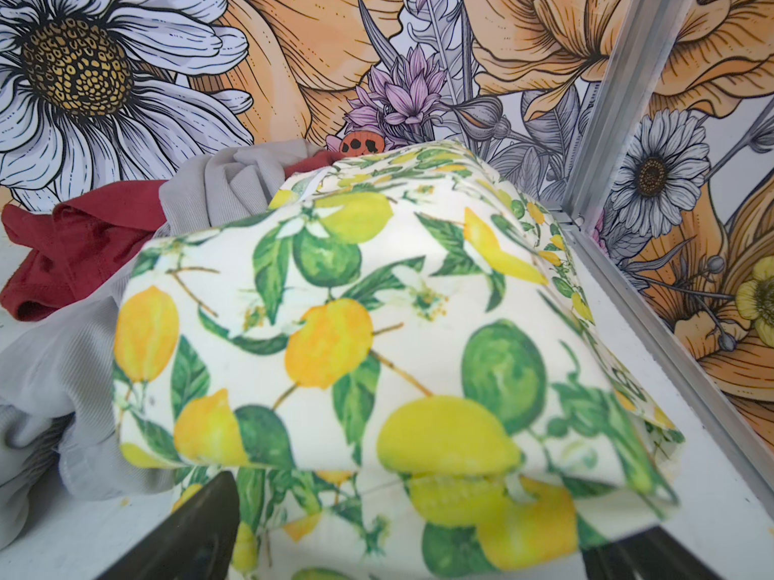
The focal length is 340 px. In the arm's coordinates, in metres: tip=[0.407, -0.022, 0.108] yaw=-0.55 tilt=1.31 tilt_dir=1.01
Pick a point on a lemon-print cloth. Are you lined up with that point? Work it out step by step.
Lemon-print cloth: at (360, 349)
Spot straight below the gripper: (402, 488)
Offset right in the picture ≈ -0.011 m
Offset up in the picture ≈ 0.013 m
Picture right, in the arm's axes = (cos(yaw), sin(yaw)) = (cos(-0.55), sin(-0.55)) = (0.853, -0.523)
Picture up, in the arm's axes = (-sin(yaw), cos(yaw)) = (0.523, 0.853)
Move = offset right × picture right + offset up × picture up = -0.011 × (0.853, -0.523) + 0.013 × (0.523, 0.853) = (-0.003, 0.017) m
Target = tip + move = (0.407, -0.022) + (-0.003, 0.017) = (0.404, -0.005) m
Length of the move = √((-0.003)² + 0.017²) = 0.017 m
Lined up (within 0.02 m)? 0.017 < 0.02, so yes
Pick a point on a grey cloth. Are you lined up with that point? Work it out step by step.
Grey cloth: at (40, 410)
Spot straight below the gripper: (402, 488)
Offset right in the picture ≈ -0.146 m
Offset up in the picture ≈ 0.038 m
Picture right, in the arm's axes = (cos(yaw), sin(yaw)) = (cos(-0.55), sin(-0.55)) = (0.853, -0.523)
Picture up, in the arm's axes = (-sin(yaw), cos(yaw)) = (0.523, 0.853)
Move = offset right × picture right + offset up × picture up = -0.146 × (0.853, -0.523) + 0.038 × (0.523, 0.853) = (-0.105, 0.109) m
Target = tip + move = (0.407, -0.022) + (-0.105, 0.109) = (0.302, 0.087) m
Length of the move = √((-0.105)² + 0.109²) = 0.151 m
Lined up (within 0.02 m)? 0.151 ≥ 0.02, so no
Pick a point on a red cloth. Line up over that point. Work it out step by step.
Red cloth: at (94, 232)
Spot straight below the gripper: (402, 488)
Offset right in the picture ≈ -0.257 m
Offset up in the picture ≈ 0.211 m
Picture right, in the arm's axes = (cos(yaw), sin(yaw)) = (cos(-0.55), sin(-0.55)) = (0.853, -0.523)
Picture up, in the arm's axes = (-sin(yaw), cos(yaw)) = (0.523, 0.853)
Move = offset right × picture right + offset up × picture up = -0.257 × (0.853, -0.523) + 0.211 × (0.523, 0.853) = (-0.109, 0.314) m
Target = tip + move = (0.407, -0.022) + (-0.109, 0.314) = (0.298, 0.292) m
Length of the move = √((-0.109)² + 0.314²) = 0.332 m
Lined up before moving (within 0.02 m)? 0.332 ≥ 0.02, so no
